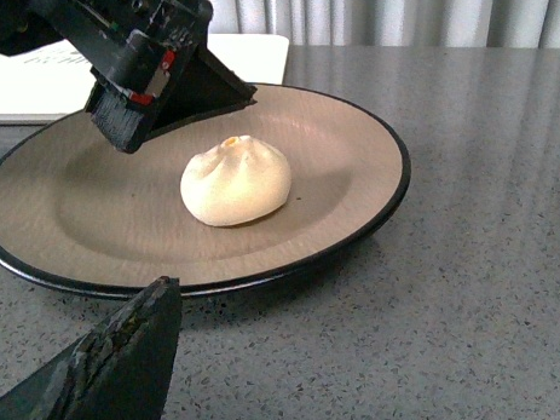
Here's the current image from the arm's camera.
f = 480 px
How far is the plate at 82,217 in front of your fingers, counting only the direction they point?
That'd be 5.1 in.

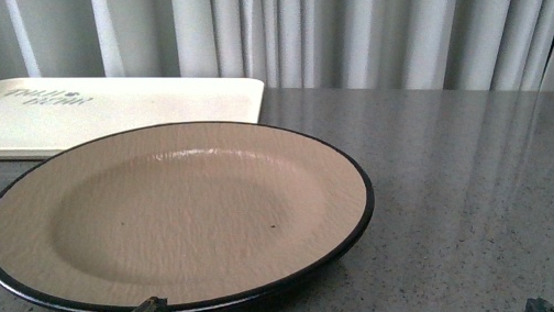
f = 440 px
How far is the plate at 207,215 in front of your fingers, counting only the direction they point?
That'd be 6.9 in.

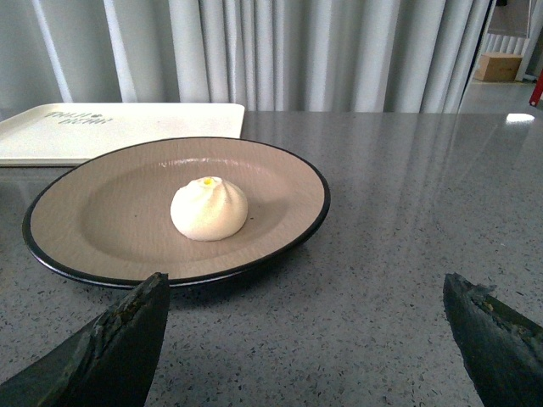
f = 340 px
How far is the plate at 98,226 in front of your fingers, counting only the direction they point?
That'd be 5.3 in.

